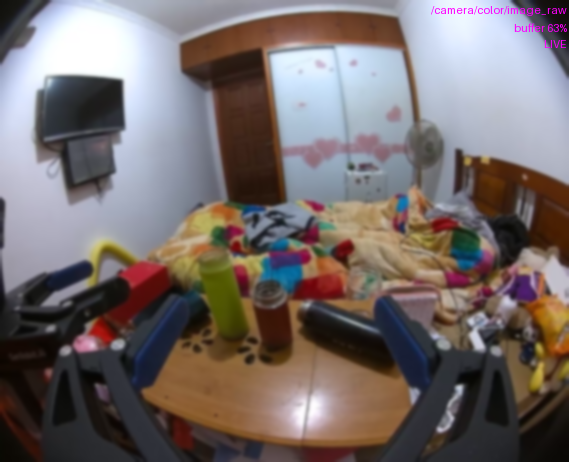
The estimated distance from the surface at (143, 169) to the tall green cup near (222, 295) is 1.71 m.
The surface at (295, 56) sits 1.73 m from the camera.
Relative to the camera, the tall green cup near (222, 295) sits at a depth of 0.36 m.
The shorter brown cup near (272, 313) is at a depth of 0.34 m.
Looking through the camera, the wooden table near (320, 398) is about 0.26 m away.
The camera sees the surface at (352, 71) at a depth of 1.69 m.
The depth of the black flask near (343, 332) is 0.33 m.
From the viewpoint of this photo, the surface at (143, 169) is 1.54 m away.
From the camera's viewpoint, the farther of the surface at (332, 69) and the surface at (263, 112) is the surface at (263, 112).
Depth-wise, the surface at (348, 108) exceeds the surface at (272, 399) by 1.61 m.
